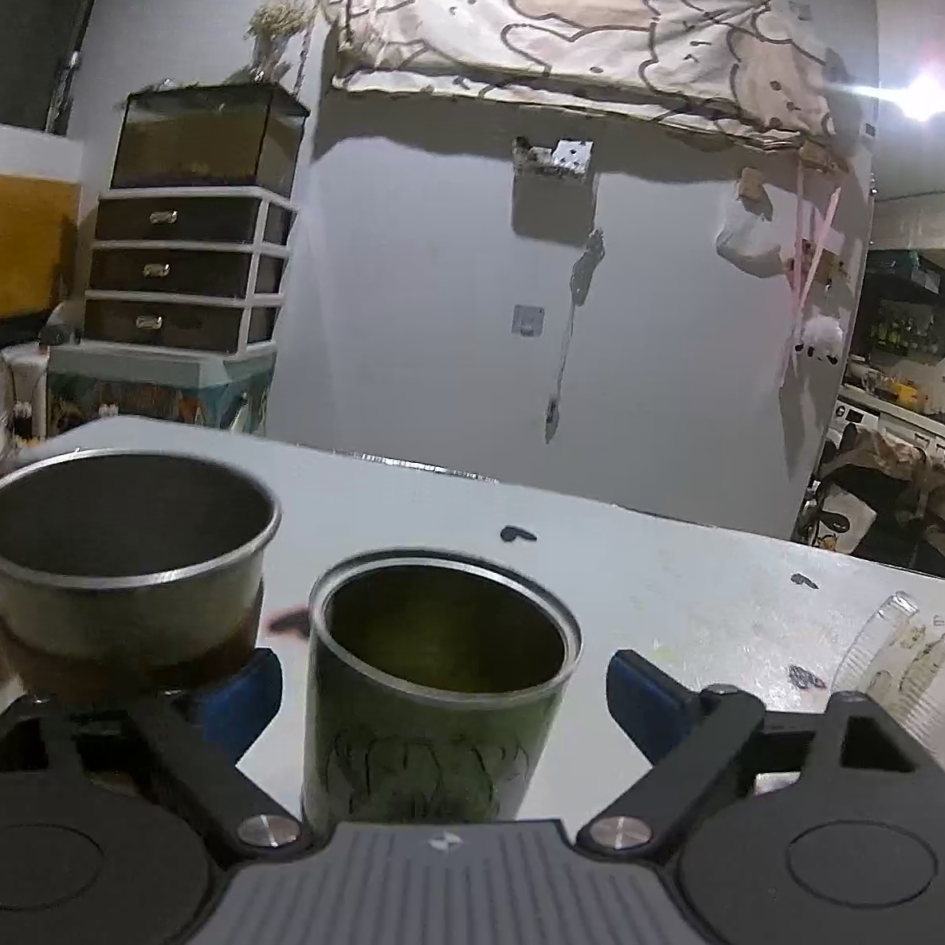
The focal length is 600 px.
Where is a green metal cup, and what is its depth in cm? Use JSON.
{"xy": [438, 696], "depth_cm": 12.8}
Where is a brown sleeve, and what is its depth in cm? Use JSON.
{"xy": [127, 675], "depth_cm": 11.5}
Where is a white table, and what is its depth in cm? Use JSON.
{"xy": [685, 600], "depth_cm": 37.1}
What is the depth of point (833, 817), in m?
0.055
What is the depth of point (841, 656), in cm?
32.5
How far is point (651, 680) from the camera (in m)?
0.124
